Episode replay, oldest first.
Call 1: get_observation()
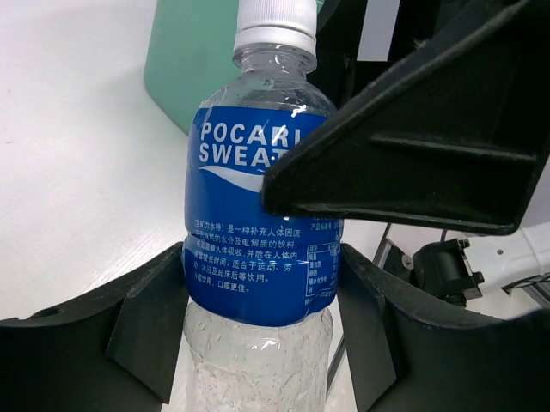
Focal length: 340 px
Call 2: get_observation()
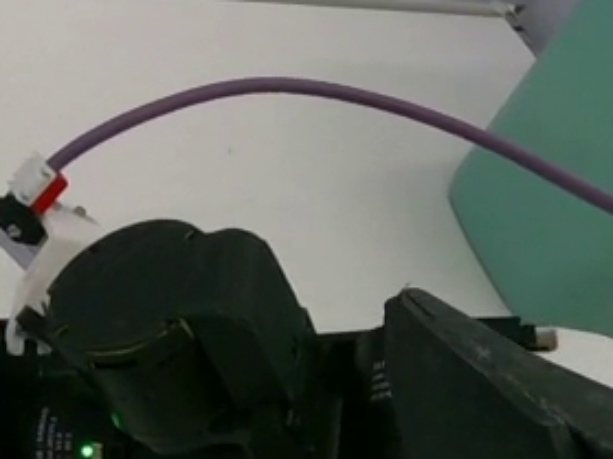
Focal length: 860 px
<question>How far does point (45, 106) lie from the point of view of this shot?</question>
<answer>62.1 cm.</answer>
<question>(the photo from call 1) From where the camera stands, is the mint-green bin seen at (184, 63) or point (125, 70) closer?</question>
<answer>The mint-green bin seen at (184, 63).</answer>
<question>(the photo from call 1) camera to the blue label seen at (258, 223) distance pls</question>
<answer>10.9 cm.</answer>
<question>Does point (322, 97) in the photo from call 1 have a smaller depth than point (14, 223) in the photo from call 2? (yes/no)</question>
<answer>Yes.</answer>
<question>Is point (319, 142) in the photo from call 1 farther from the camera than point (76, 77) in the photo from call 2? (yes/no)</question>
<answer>No.</answer>
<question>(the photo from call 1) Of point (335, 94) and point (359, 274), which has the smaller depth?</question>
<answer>Point (359, 274).</answer>
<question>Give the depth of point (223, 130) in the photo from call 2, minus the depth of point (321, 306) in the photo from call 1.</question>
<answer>56.9 cm.</answer>
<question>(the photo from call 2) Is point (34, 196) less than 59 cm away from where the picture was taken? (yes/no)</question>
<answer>Yes.</answer>
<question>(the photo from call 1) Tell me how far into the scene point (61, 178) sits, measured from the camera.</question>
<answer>37.4 cm.</answer>
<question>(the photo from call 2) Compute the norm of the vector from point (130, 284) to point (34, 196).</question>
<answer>11.5 cm.</answer>
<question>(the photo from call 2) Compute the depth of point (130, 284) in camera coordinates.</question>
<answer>26.0 cm.</answer>
